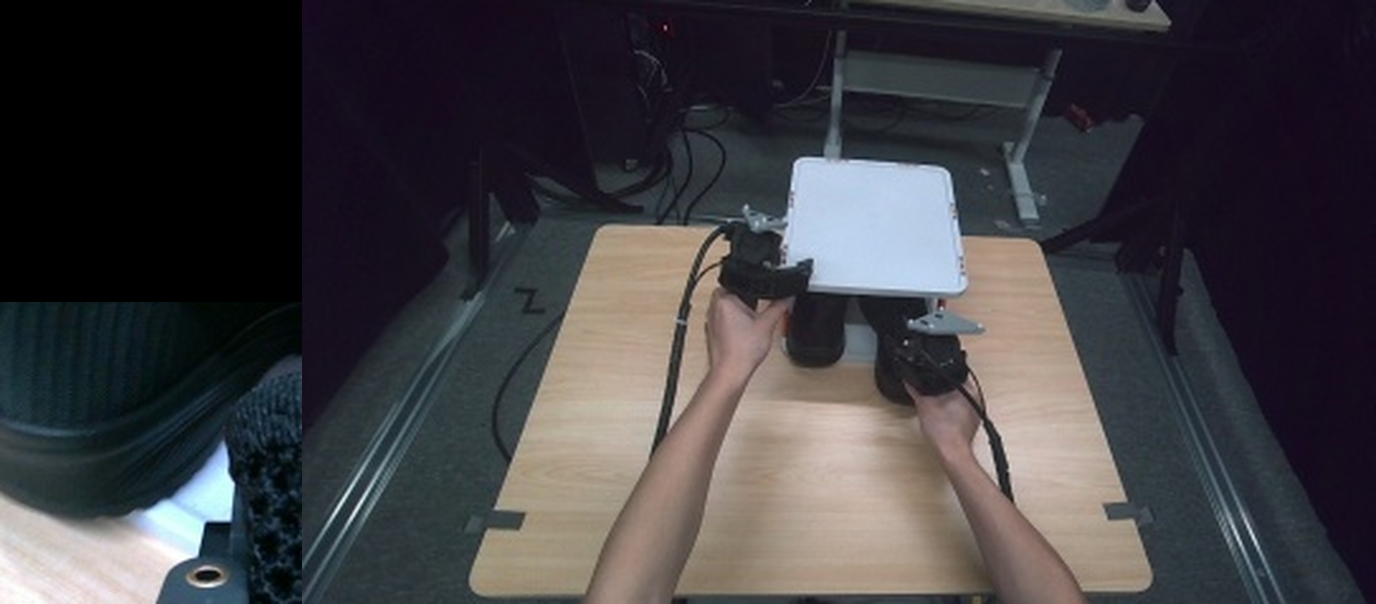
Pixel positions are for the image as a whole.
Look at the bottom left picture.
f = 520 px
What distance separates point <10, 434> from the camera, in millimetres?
Roughly 167 mm.
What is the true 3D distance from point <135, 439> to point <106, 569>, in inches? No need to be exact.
It's about 2 in.
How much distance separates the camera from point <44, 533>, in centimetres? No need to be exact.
It's about 21 cm away.
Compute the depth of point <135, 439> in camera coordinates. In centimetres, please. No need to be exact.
I'd say 17 cm.
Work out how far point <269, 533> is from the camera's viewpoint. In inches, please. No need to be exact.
Close to 3 in.
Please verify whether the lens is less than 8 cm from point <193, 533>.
no
